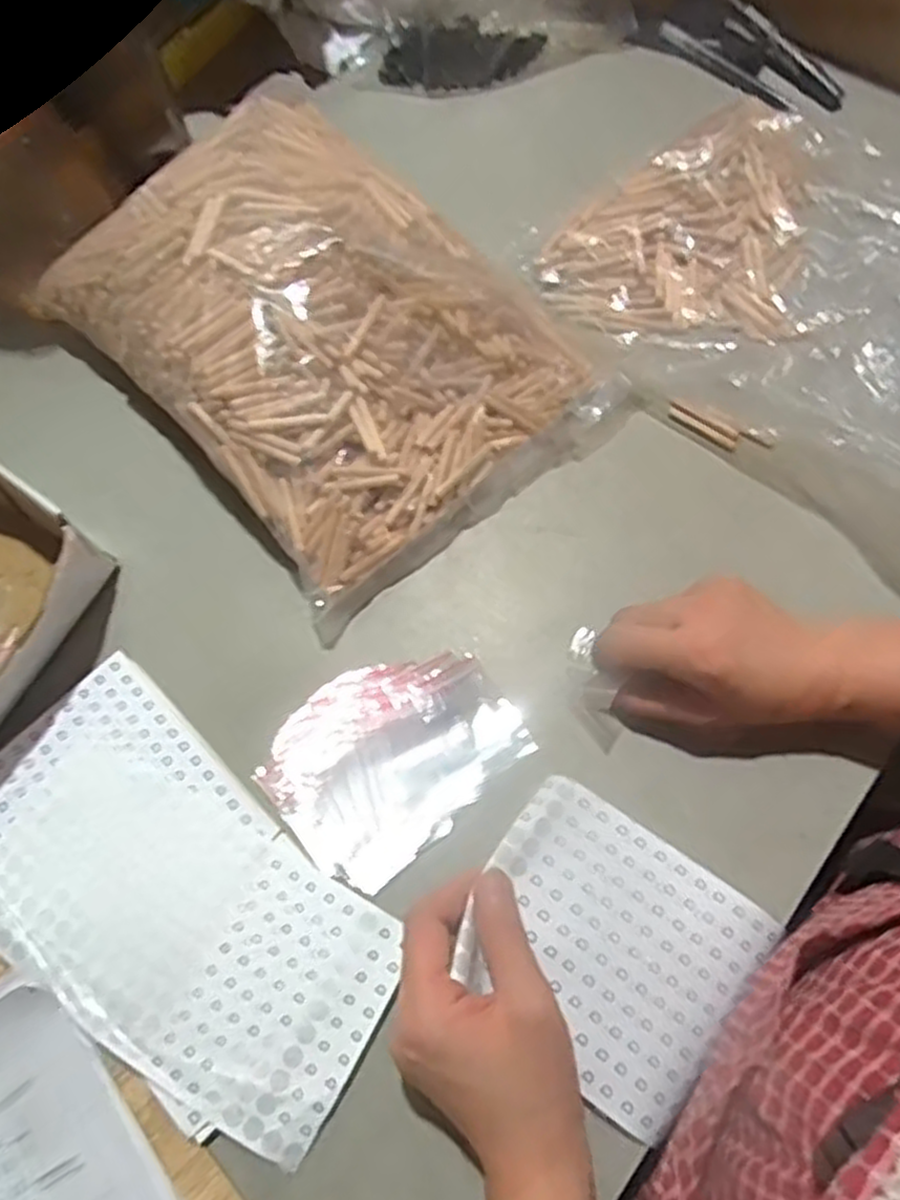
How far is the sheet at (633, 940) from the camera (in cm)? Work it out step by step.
Edges: (486, 864), (720, 1025)
Real size ≈ 14.2 cm
Apparent size = √((720 - 486)² + (1025 - 864)²) = 284 px
Focal length ≈ 790 px
Depth = focal length · real size / apparent size = 790 · 14.2 / 284 = 39.5 cm
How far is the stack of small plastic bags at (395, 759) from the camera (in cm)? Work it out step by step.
Edges: (294, 835), (484, 673)
Real size ≈ 14.3 cm
Apparent size = √((484 - 294)² + (835 - 673)²) = 250 px
Depth = focal length · real size / apparent size = 790 · 14.3 / 250 = 45.2 cm
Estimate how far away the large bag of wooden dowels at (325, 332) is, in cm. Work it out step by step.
Edges: (169, 162), (480, 522)
Real size ≈ 31.6 cm
Apparent size = √((480 - 169)² + (522 - 162)²) = 476 px
Depth = focal length · real size / apparent size = 790 · 31.6 / 476 = 52.4 cm
